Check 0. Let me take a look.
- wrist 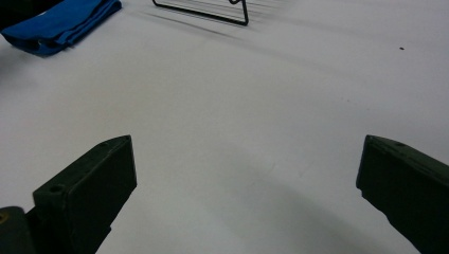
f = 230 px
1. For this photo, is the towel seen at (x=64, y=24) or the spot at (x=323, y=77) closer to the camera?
spot at (x=323, y=77)
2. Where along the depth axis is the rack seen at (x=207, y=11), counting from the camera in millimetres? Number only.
331
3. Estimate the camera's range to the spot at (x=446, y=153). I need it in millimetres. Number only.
137
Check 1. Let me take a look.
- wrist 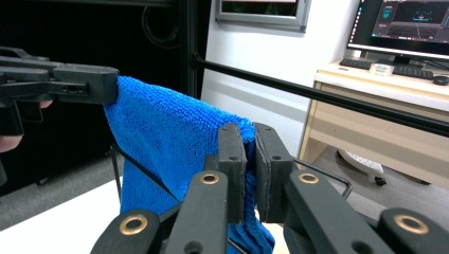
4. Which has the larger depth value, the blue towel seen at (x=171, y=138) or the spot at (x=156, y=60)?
spot at (x=156, y=60)
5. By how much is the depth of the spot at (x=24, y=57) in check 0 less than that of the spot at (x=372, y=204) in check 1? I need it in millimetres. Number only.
1000
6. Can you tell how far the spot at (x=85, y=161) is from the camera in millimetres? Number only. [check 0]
71
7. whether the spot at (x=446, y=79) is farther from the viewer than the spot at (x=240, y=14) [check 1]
nope
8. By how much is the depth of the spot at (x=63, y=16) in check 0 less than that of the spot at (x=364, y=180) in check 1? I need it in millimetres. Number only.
1154
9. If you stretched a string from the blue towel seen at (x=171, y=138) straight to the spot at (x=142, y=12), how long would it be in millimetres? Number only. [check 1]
1356
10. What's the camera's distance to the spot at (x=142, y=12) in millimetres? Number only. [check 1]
1272
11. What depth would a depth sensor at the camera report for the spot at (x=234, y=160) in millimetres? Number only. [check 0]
166
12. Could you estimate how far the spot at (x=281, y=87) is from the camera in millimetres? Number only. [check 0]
203
